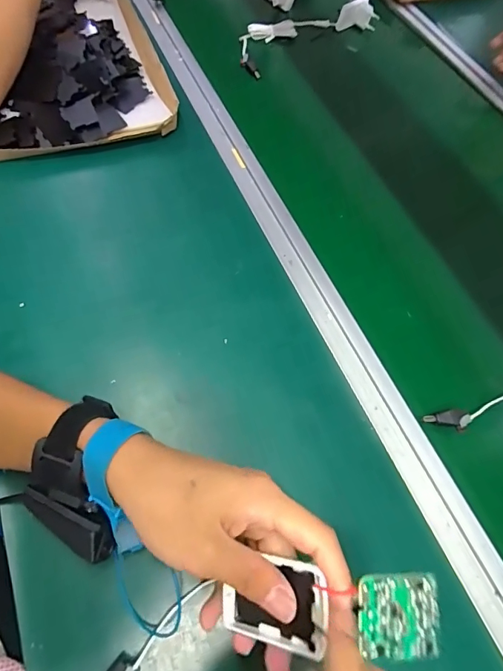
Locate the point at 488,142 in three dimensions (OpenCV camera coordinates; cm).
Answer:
(45.6, -37.5, 80.2)

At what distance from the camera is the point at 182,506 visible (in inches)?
8.94

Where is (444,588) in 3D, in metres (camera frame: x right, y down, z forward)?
(0.143, 0.187, 0.340)

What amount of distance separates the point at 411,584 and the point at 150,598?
180 millimetres

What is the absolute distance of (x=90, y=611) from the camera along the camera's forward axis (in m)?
0.31

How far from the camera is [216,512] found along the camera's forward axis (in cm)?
22.7

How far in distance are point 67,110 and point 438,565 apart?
1.885 ft

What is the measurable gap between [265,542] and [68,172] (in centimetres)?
43.2

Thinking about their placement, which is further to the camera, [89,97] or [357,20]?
[357,20]

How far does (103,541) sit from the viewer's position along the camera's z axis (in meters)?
0.28

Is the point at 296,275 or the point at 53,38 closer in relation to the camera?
the point at 296,275

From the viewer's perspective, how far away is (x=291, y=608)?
0.23 meters

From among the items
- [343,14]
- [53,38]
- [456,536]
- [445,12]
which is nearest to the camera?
[456,536]

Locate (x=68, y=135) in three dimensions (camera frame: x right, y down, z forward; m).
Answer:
(-0.212, -0.232, 0.456)

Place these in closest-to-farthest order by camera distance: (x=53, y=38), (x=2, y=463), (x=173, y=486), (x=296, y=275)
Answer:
(x=173, y=486) → (x=2, y=463) → (x=296, y=275) → (x=53, y=38)

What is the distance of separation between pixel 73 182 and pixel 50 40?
22.7 centimetres

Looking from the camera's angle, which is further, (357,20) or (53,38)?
(357,20)

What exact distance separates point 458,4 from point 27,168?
3.142 feet

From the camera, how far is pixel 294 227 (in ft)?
1.57

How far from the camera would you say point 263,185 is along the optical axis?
487 millimetres

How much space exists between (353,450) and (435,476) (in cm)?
7.3

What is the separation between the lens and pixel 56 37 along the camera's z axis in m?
0.51

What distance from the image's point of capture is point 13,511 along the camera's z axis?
1.037 ft
